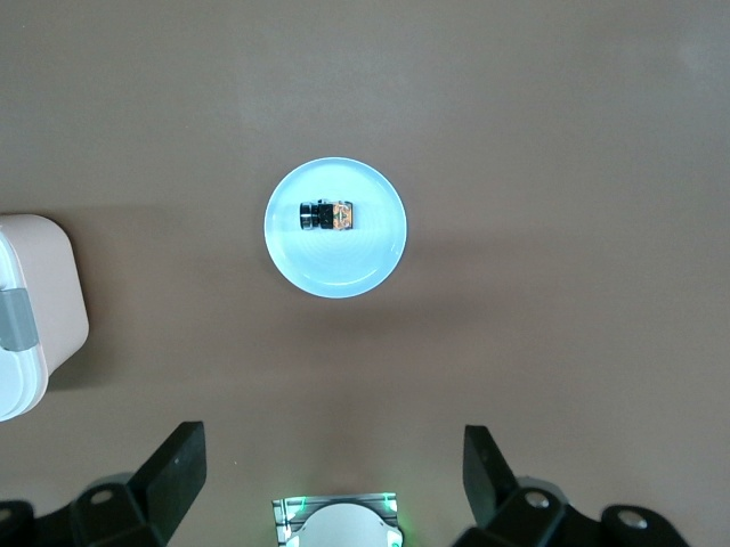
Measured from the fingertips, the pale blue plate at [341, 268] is 44.6 cm away.
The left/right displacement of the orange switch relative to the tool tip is 3.6 cm to the left.
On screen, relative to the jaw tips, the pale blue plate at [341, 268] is higher.
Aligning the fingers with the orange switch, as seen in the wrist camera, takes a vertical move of 9.0 cm up.
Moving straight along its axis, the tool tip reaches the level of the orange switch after 40.9 cm.
